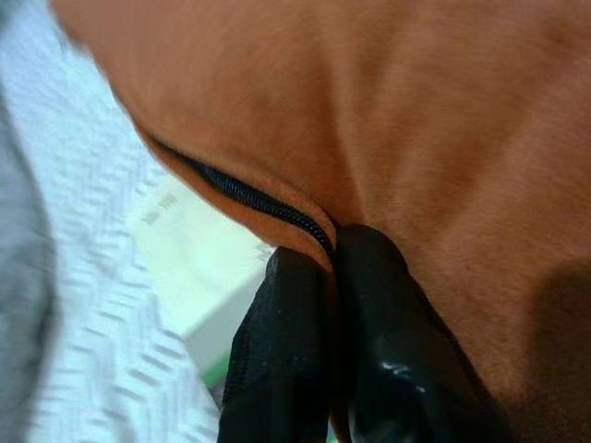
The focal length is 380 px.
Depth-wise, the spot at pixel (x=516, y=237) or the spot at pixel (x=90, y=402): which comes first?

spot at pixel (x=516, y=237)

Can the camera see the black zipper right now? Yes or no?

yes

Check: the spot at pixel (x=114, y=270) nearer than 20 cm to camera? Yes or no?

no

